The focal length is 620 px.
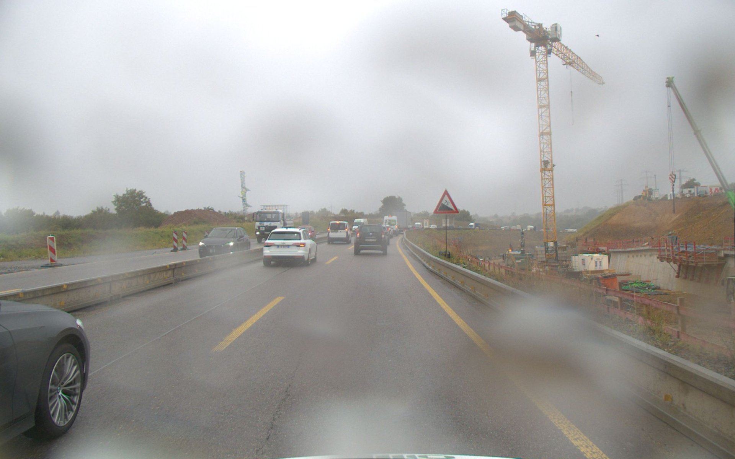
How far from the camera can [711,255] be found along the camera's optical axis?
5867 centimetres

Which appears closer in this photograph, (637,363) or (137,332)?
(637,363)

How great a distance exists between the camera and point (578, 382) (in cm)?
624

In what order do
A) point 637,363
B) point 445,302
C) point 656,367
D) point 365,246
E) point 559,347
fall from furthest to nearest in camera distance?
point 365,246 > point 445,302 > point 559,347 > point 637,363 > point 656,367

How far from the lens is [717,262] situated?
57.7 m

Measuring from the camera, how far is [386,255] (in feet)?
88.6

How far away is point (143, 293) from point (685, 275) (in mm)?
65509

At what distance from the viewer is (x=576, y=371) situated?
6.64 meters

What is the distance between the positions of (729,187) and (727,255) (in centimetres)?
2139

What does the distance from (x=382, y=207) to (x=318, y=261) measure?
536cm

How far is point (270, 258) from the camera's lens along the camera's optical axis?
22552 mm

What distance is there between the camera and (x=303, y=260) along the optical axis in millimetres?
22908

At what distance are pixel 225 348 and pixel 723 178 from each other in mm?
41385

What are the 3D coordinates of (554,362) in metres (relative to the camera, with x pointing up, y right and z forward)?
(-1.49, 2.07, 7.09)

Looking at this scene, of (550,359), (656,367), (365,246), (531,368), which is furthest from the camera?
(365,246)

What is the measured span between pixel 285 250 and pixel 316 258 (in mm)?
1155

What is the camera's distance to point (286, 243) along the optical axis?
22.6 metres

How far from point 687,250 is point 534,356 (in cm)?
6052

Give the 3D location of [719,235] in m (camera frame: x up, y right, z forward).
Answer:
(-1.02, 38.40, 68.54)

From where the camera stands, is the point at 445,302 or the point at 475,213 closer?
the point at 445,302

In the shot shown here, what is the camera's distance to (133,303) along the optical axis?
12393mm

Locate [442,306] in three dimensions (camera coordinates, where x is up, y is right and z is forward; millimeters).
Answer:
(-1505, 1346, 12064)

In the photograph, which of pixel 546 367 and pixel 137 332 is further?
pixel 137 332
